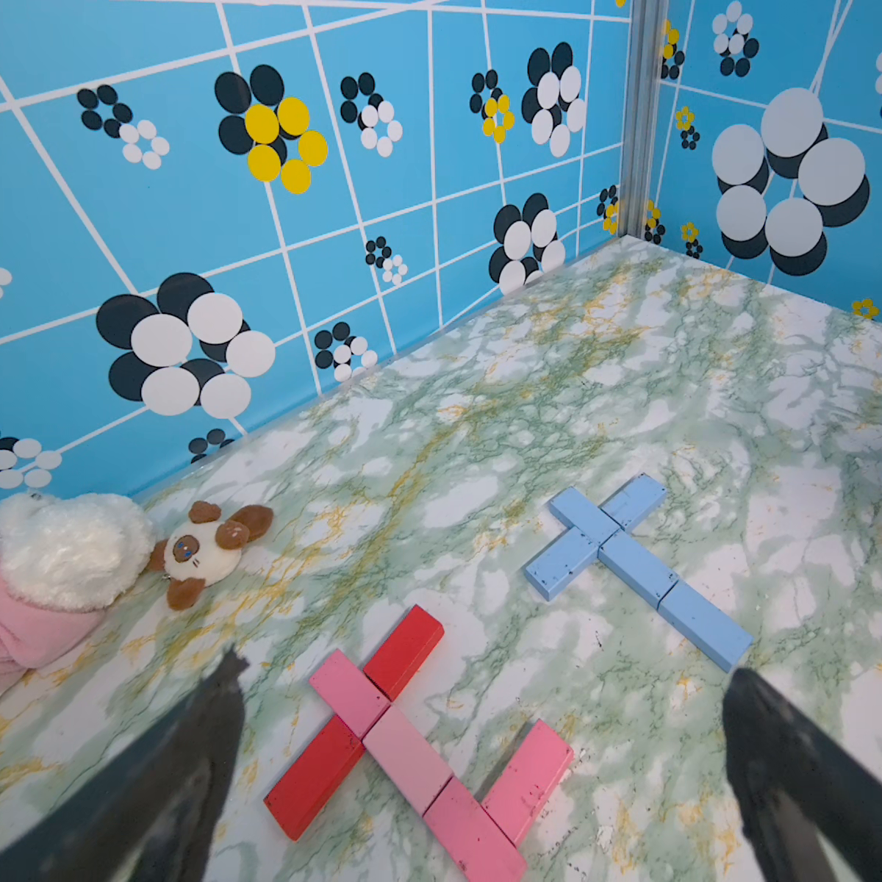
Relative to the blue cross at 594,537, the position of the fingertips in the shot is lower.
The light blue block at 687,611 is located 34cm from the end effector's fingertips.
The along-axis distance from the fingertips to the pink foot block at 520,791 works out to 11cm.
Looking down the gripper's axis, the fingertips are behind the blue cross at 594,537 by 28cm.
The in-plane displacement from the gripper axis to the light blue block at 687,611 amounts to 16cm right and 21cm down.
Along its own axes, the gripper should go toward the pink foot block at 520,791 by 3cm right and 25cm down.
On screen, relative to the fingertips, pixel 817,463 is higher.
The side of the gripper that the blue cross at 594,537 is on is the right.
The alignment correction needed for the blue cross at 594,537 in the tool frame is 11cm right and 20cm down.
